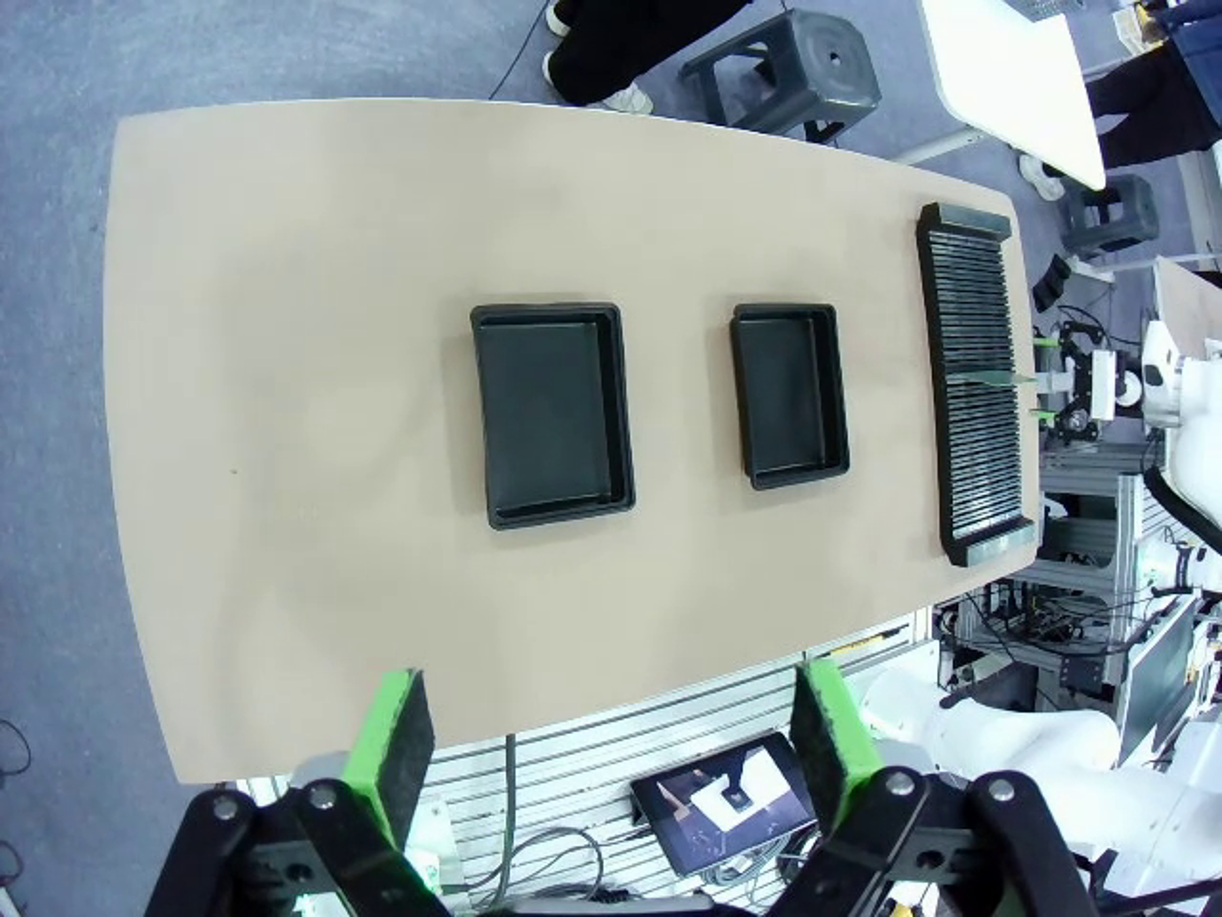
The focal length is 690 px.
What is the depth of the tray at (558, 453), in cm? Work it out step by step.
Actual size ≈ 18.8 cm
Edge pixels: (545, 307), (562, 520)
Apparent size = √((562 - 545)² + (520 - 307)²) = 214 px
Distance from the camera = focal length · actual size / apparent size = 690 · 18.8 / 214 = 60.6 cm
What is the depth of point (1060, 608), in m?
2.018
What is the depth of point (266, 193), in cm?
50.3
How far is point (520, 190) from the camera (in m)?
0.597
